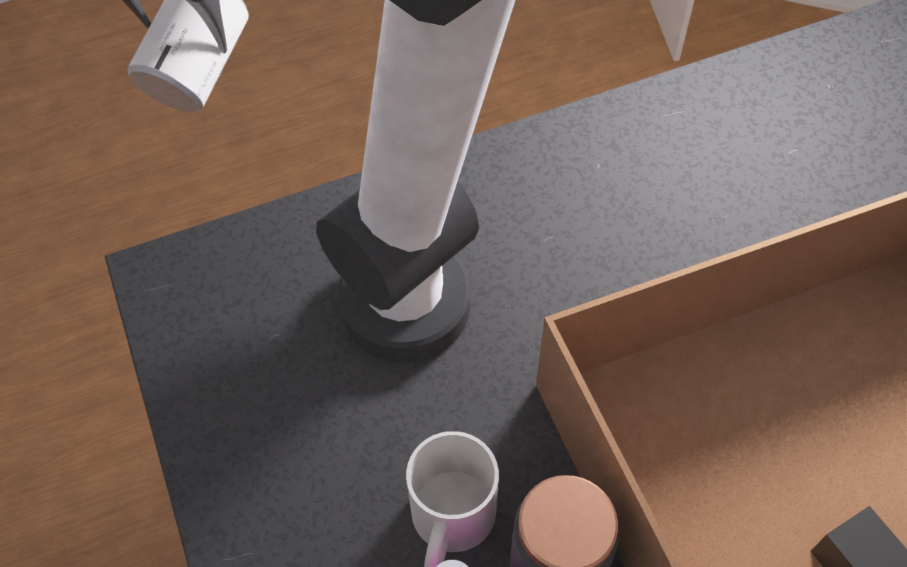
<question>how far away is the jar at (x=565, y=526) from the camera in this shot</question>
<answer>From the viewpoint of this photo, the jar at (x=565, y=526) is 69.1 cm away.</answer>
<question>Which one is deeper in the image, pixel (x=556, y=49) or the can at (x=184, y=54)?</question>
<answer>Between the can at (x=184, y=54) and pixel (x=556, y=49), the greater distance from the camera belongs to pixel (x=556, y=49).</answer>
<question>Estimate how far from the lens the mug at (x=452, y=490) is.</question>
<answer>In this image, the depth of the mug at (x=452, y=490) is roughly 82.1 cm.</answer>
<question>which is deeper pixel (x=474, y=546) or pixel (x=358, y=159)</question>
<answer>For pixel (x=474, y=546) versus pixel (x=358, y=159), the deeper object is pixel (x=358, y=159).</answer>
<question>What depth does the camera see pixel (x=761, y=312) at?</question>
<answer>Relative to the camera, pixel (x=761, y=312) sits at a depth of 91.1 cm.</answer>
